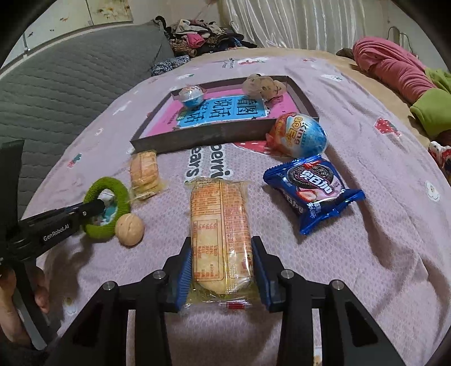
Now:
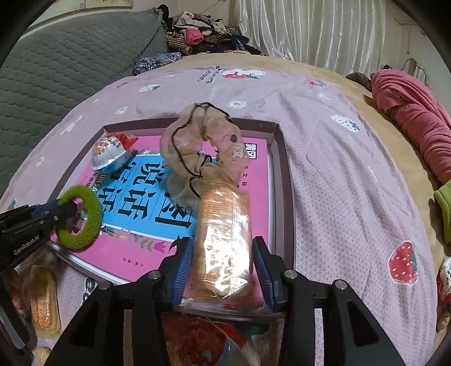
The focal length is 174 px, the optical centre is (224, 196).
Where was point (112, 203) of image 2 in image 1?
[202, 117]
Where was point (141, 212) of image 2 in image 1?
[227, 115]
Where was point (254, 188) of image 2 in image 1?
[285, 101]
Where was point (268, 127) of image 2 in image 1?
[282, 78]
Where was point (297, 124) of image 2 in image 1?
[300, 79]
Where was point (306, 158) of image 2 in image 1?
[309, 91]
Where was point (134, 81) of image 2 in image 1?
[163, 77]
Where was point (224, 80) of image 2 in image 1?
[242, 65]
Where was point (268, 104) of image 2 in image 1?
[279, 72]
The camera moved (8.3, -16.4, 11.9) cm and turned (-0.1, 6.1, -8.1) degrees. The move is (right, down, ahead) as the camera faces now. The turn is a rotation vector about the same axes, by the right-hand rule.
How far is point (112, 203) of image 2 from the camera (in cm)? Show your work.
Match in image 1: (202, 117)
Lens distortion: too large to triangulate
Depth: about 17.8 cm
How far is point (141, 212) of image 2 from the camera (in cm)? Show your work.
Match in image 1: (227, 115)
Lens distortion: too large to triangulate
Depth: about 17.0 cm
